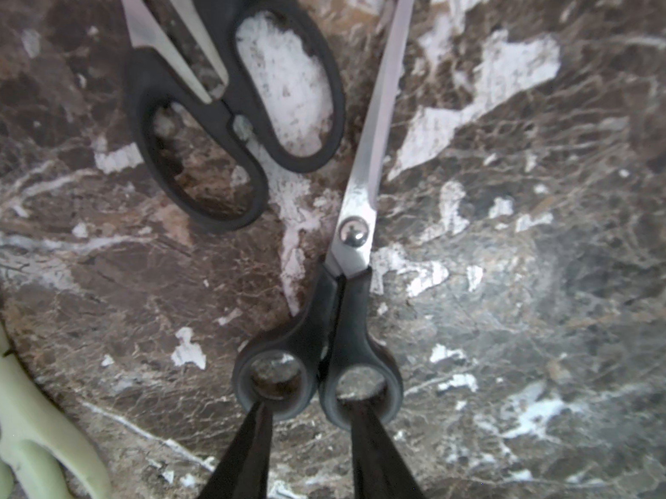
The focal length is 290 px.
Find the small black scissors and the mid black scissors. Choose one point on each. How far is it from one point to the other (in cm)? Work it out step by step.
Small black scissors: at (327, 340), depth ≈ 10.1 cm
Mid black scissors: at (159, 77), depth ≈ 7.7 cm
Gap in the image plane ≈ 8.6 cm
Depth gap = 10.1 - 7.7 = 2.4 cm
Total distance = √(gap in the image plane² + depth gap²) = √(8.6² + 2.4²) = 8.9 cm
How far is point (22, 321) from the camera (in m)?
0.11
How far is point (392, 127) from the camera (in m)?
0.08
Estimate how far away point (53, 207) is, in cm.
9.6
